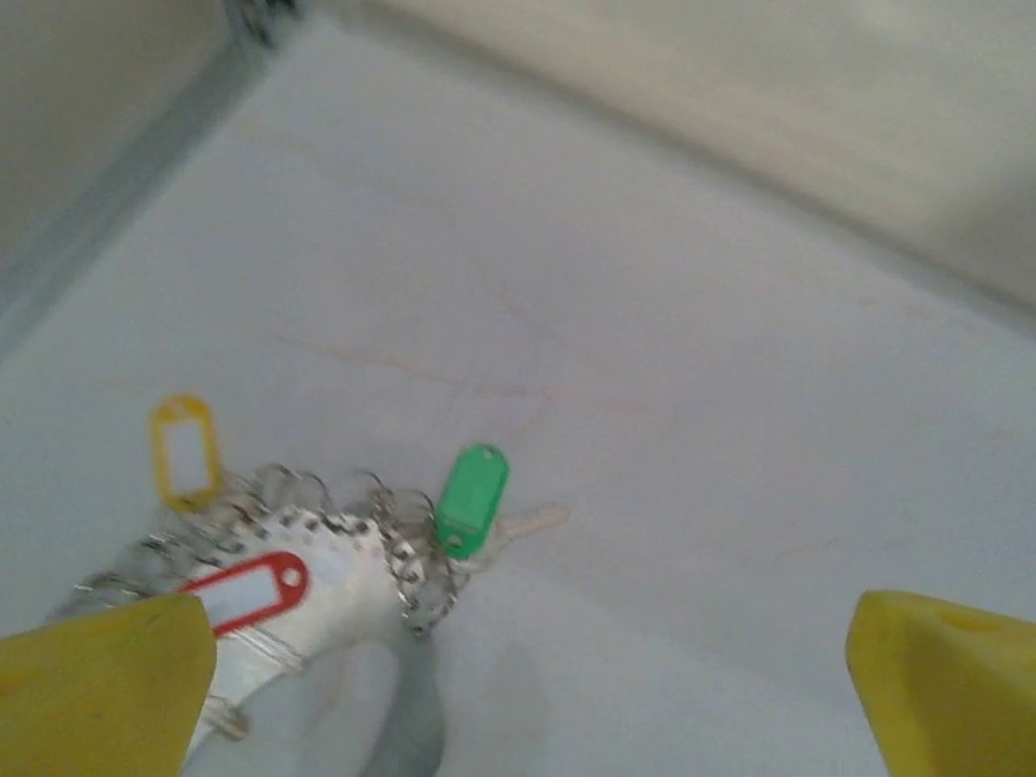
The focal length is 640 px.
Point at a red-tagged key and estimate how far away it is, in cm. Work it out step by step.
Location: (250, 591)
Edge pixels: (238, 566), (259, 620)
Apparent span = sqrt((259 - 238)^2 + (620 - 566)^2) = 58 px
Real span ≈ 2.1 cm
Distance from the camera = focal length * real span / apparent span = 640 * 2.1 / 58 = 23.2 cm
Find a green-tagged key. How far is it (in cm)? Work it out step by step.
Location: (473, 492)
Edge pixels: (451, 555), (488, 446)
Apparent span = sqrt((488 - 451)^2 + (555 - 446)^2) = 115 px
Real span ≈ 4.6 cm
Distance from the camera = focal length * real span / apparent span = 640 * 4.6 / 115 = 25.6 cm
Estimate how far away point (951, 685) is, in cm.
7.2
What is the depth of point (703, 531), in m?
0.273
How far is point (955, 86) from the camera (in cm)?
28.8
